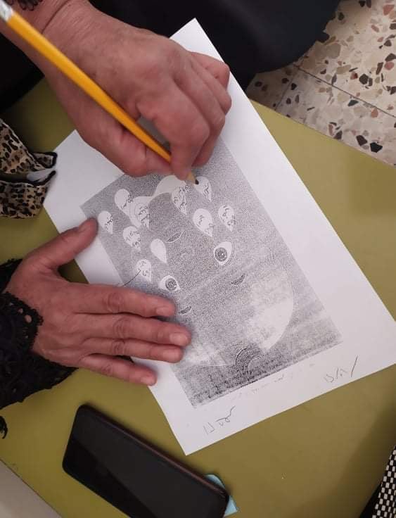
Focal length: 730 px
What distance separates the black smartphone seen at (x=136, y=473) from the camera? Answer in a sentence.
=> The estimated depth of the black smartphone seen at (x=136, y=473) from the camera is 61.2 cm.
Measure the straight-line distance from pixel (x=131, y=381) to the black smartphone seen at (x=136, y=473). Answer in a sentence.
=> As the crow flies, pixel (x=131, y=381) to the black smartphone seen at (x=136, y=473) is 7.8 cm.
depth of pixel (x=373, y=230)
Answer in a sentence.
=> The distance between the lens and pixel (x=373, y=230) is 54.0 cm.
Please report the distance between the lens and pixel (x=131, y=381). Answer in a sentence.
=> The distance between the lens and pixel (x=131, y=381) is 60.4 cm.
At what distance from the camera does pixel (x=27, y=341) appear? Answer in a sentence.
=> The range from the camera to pixel (x=27, y=341) is 61.2 cm.
